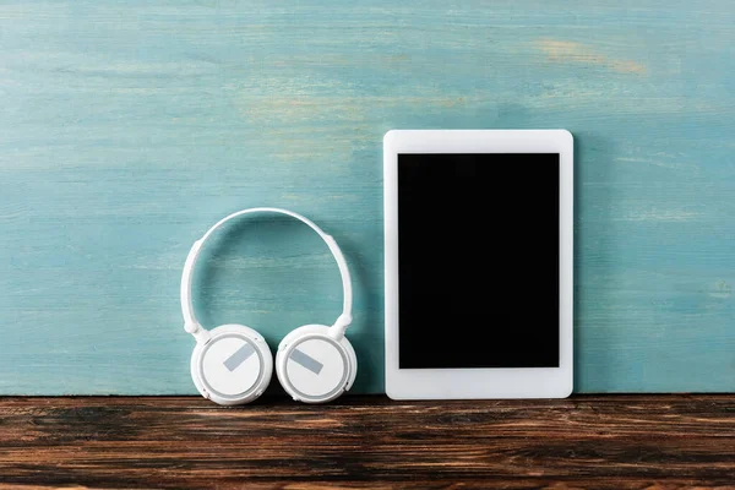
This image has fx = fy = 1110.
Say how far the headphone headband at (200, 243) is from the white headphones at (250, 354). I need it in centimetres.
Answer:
Around 10.9 cm.
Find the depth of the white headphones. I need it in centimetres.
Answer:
The white headphones sits about 98.0 cm away.
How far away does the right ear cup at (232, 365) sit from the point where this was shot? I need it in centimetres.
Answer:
It's about 98.0 cm away.
